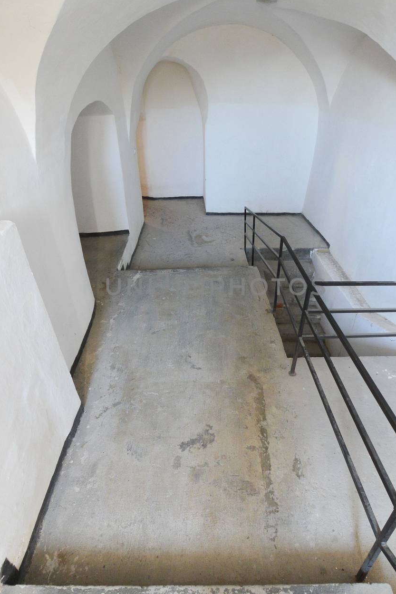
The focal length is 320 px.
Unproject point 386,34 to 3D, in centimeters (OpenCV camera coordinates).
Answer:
(153, -213, 243)

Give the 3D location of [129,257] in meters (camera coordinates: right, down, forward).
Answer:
(-1.01, -0.60, 4.79)

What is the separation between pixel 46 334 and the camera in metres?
1.81

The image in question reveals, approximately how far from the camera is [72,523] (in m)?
1.72

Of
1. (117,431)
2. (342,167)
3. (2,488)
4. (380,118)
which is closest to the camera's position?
(2,488)

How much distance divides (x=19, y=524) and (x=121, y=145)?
4.13 m

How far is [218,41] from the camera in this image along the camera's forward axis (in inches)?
192

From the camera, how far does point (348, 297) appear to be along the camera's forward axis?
4.01m

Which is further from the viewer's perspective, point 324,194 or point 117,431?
point 324,194

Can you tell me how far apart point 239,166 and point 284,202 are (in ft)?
4.00

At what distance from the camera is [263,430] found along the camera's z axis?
2.07 metres

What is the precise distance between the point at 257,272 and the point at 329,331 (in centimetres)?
198

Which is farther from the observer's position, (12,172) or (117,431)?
(117,431)

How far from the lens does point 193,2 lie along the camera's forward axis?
330cm

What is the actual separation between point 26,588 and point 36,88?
2.43 meters

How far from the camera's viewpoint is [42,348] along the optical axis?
5.77ft

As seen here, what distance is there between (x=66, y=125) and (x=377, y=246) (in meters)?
3.41

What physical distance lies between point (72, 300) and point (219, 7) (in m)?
4.07

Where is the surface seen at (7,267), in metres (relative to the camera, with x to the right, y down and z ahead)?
(-0.84, -0.14, 1.46)

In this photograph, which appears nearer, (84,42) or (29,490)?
(29,490)

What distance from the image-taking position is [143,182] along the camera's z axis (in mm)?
7279

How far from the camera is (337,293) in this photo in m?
4.34

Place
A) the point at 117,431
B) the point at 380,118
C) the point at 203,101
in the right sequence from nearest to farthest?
the point at 117,431, the point at 380,118, the point at 203,101
